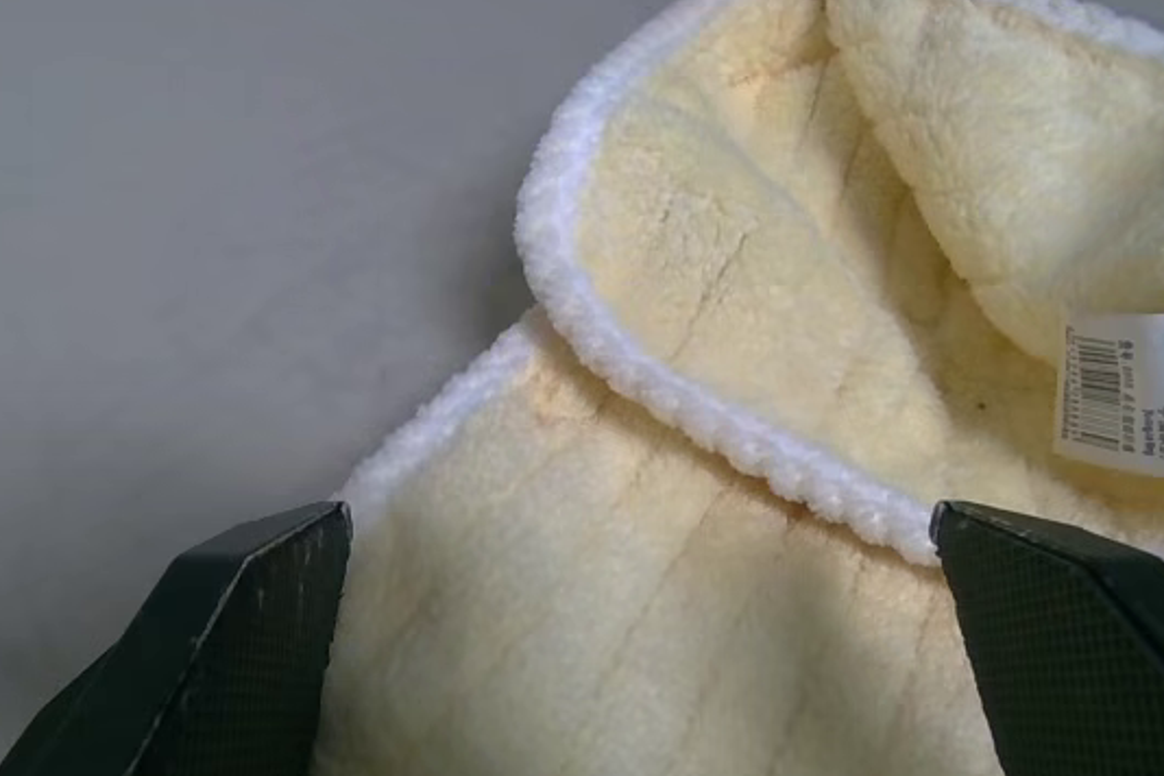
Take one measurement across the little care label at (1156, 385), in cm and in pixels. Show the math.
Actual size ≈ 2.5 cm
Edges: (1156, 314), (1156, 476)
Size in the image = 476 - 314 = 162 px
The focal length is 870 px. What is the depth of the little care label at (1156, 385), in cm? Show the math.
Depth = focal length * actual size / size in the image = 870 * 2.5 / 162 = 13.4 cm
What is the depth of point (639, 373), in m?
0.12
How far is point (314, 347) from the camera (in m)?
0.15
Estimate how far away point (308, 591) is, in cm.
8.4
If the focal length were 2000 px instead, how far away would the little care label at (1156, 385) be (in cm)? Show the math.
Depth = focal length * actual size / size in the image = 2000 * 2.5 / 162 = 30.9 cm
